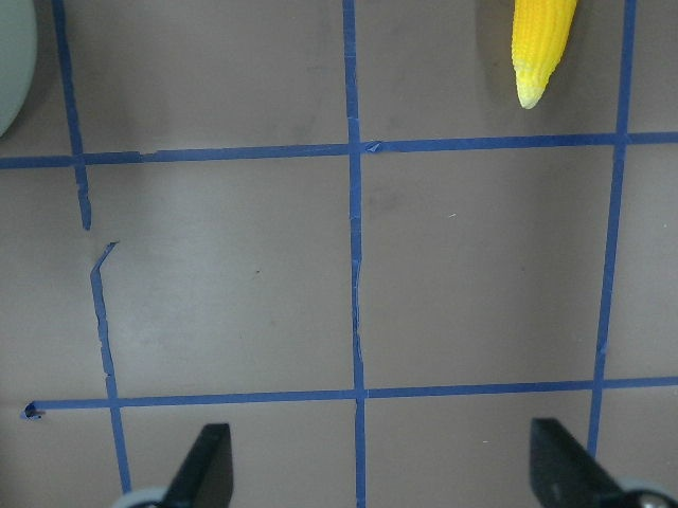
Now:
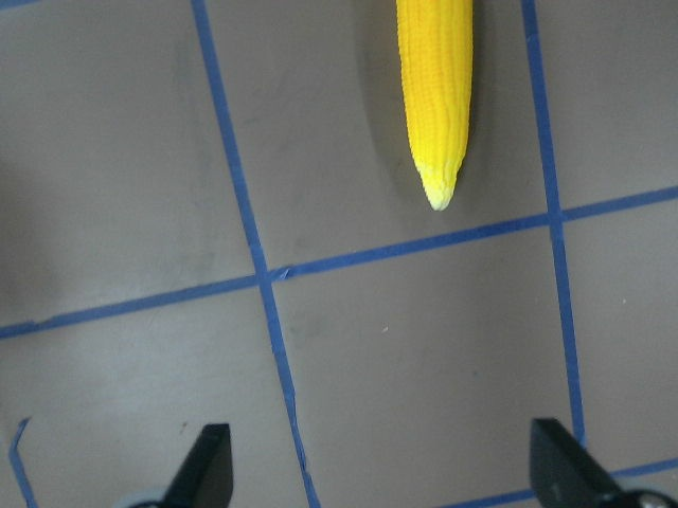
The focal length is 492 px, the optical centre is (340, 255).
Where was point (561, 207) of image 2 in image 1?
[628, 131]
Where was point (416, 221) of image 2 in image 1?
[500, 120]
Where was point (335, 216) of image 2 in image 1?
[429, 102]
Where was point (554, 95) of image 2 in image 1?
[643, 26]
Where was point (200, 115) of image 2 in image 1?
out of view
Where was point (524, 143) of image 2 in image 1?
[608, 65]
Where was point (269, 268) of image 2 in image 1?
[362, 140]
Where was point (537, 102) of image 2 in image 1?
[627, 29]
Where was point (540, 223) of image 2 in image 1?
[607, 142]
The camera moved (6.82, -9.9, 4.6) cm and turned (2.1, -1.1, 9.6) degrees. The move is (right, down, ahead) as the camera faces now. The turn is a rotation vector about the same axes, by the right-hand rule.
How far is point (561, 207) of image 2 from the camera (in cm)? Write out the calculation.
Same point in image 1: (628, 131)
Lens distortion: small
With the camera's turn undone = (628, 131) rotated by (-2.1, 1.1, -9.6) degrees = (614, 102)
Shift in y = 102 - 207 = -105 px
Pixels from centre = 102 - 255 = -153 px
Depth = (focal length * move down - pixels from centre * move ahead) / shift = (492 * (-9.9) - (-153) * 4.6) / (-105) = (-4870.8 - (-703.8)) / (-105) = -4167 / (-105) = 39.7 cm
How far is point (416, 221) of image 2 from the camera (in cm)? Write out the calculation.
Same point in image 1: (500, 120)
Lens distortion: small
With the camera's turn undone = (500, 120) rotated by (-2.1, 1.1, -9.6) degrees = (486, 113)
Shift in y = 113 - 221 = -108 px
Pixels from centre = 113 - 255 = -142 px
Depth = (focal length * move down - pixels from centre * move ahead) / shift = (492 * (-9.9) - (-142) * 4.6) / (-108) = (-4870.8 - (-653.2)) / (-108) = -4217.6 / (-108) = 39.1 cm
